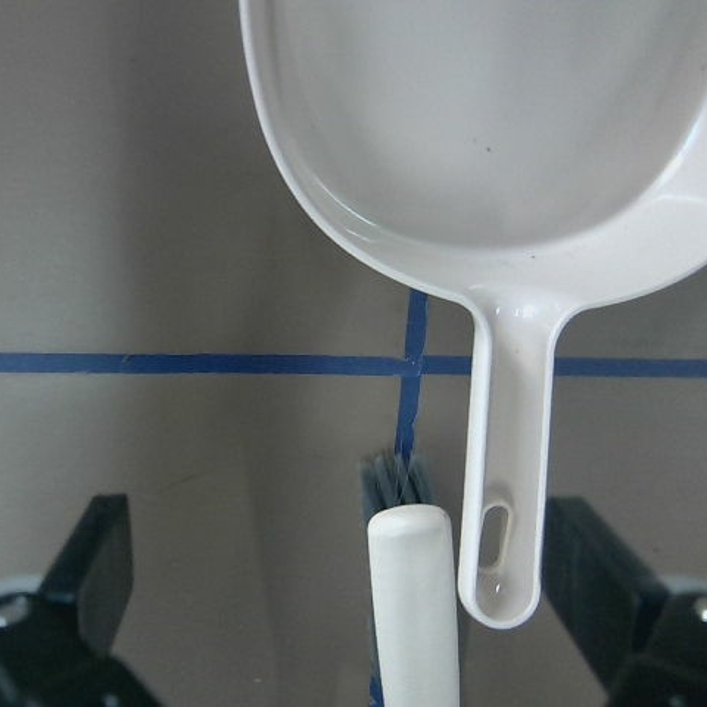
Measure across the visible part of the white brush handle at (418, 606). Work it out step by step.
True span ≈ 3.7 cm
Edge pixels: (374, 609), (455, 604)
Apparent span = √((455 − 374)² + (609 − 604)²) = 81 px
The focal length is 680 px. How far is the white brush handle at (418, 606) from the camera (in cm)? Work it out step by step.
Depth = focal length × true span ÷ apparent span = 680 × 3.7 ÷ 81 = 31.1 cm
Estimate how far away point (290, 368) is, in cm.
33.8
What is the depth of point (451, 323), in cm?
34.1
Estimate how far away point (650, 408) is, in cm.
36.0
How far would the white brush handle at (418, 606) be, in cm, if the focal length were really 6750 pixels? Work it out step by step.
Depth = focal length × true span ÷ apparent span = 6750 × 3.7 ÷ 81 = 308.3 cm
